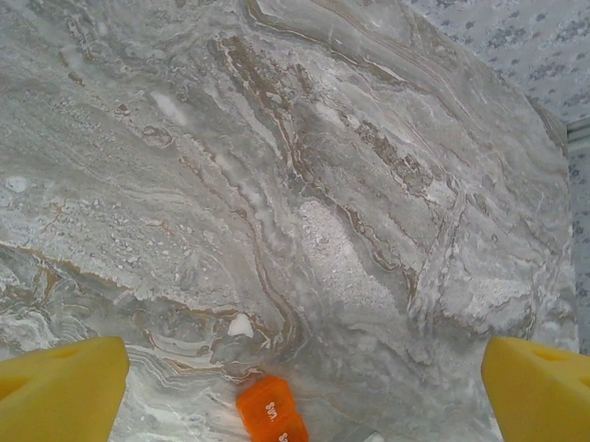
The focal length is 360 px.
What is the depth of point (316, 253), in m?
0.334
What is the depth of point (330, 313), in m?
0.333
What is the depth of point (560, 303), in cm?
56.0
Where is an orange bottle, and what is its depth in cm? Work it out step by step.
Pixel: (271, 418)
Edges: (245, 426), (294, 406)
Size in the image = sqrt((294 - 245)^2 + (426 - 406)^2) = 53 px
Physical size ≈ 3.9 cm
Depth = focal length * physical size / size in the image = 360 * 3.9 / 53 = 26.5 cm
